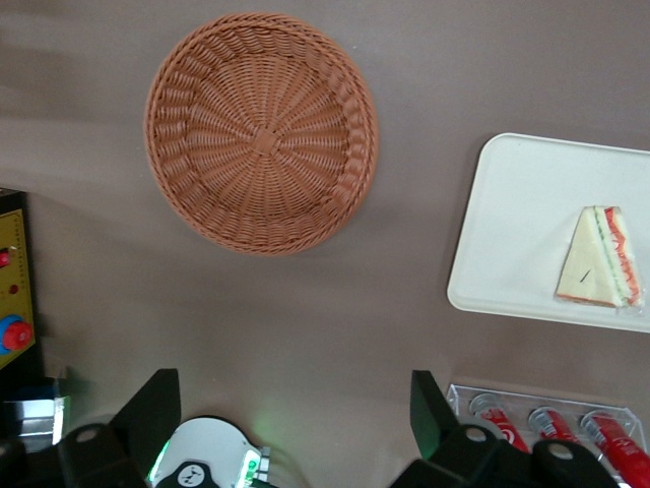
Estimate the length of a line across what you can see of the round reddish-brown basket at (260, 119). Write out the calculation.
Real size ≈ 28.7 cm
Edges: (145, 134), (377, 134)
Apparent size = 377 − 145 = 232 px
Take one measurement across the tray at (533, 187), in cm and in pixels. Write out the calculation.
Real size ≈ 27.0 cm
Edges: (547, 319), (569, 141)
Apparent size = √((569 − 547)² + (319 − 141)²) = 179 px
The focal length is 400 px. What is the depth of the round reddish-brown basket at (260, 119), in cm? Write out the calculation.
Depth = focal length × real size ÷ apparent size = 400 × 28.7 ÷ 232 = 49.5 cm
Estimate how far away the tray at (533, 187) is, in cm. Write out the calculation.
Depth = focal length × real size ÷ apparent size = 400 × 27.0 ÷ 179 = 60.3 cm
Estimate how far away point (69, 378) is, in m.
0.685
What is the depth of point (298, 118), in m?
0.517
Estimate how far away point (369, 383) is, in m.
0.670
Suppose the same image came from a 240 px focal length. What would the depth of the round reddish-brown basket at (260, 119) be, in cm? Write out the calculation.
Depth = focal length × real size ÷ apparent size = 240 × 28.7 ÷ 232 = 29.7 cm
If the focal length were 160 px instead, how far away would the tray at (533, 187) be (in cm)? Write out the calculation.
Depth = focal length × real size ÷ apparent size = 160 × 27.0 ÷ 179 = 24.1 cm
